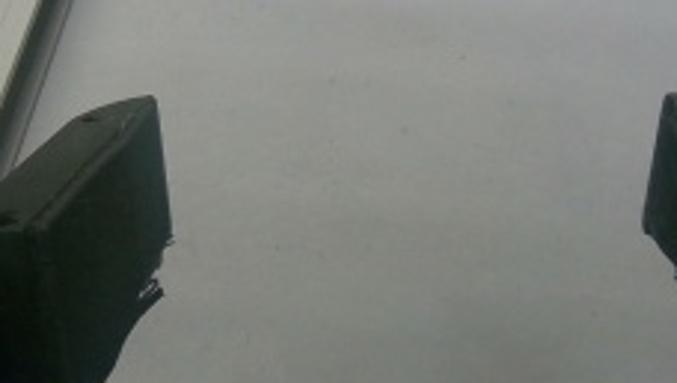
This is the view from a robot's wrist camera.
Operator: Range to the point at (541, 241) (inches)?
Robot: Somewhere near 5.6 in.
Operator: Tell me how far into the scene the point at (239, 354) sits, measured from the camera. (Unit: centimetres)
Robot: Estimated at 13.2 cm.
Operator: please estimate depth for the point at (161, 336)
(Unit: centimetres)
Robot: Roughly 13.3 cm from the viewpoint.
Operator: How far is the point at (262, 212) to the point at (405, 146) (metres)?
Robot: Just about 0.036 m.
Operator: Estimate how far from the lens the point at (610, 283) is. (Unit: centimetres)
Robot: Its depth is about 13.8 cm.
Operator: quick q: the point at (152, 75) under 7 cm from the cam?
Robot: no
